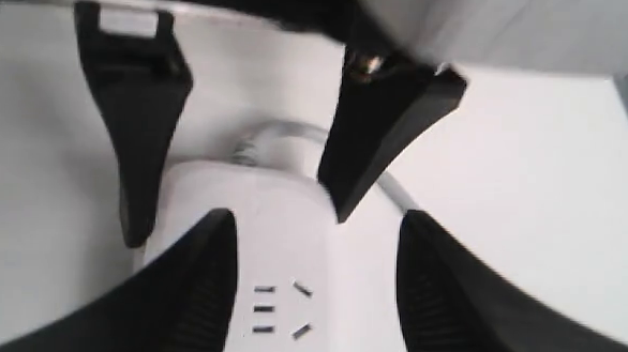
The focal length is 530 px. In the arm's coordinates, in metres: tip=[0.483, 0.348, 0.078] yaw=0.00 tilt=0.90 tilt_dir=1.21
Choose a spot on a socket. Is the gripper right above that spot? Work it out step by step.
Socket: pixel (281, 308)
Where the gripper would land: (204, 319)
Gap right in the picture ≈ 0.019 m
Gap up in the picture ≈ 0.002 m
Picture right, in the arm's axes = (cos(yaw), sin(yaw)) = (cos(0.00), sin(0.00)) = (1.000, 0.000)
Picture up, in the arm's axes = (-sin(yaw), cos(yaw)) = (0.000, 1.000)
Move = gap right * picture right + gap up * picture up = 0.019 * (1.000, 0.000) + 0.002 * (0.000, 1.000) = (0.019, 0.002) m
New position = tip + move = (0.483, 0.348) + (0.019, 0.002) = (0.502, 0.350) m
Distance to move = sqrt(0.019^2 + 0.002^2) = 0.019 m
Lined up (within 0.02 m)? 0.019 < 0.02, so yes
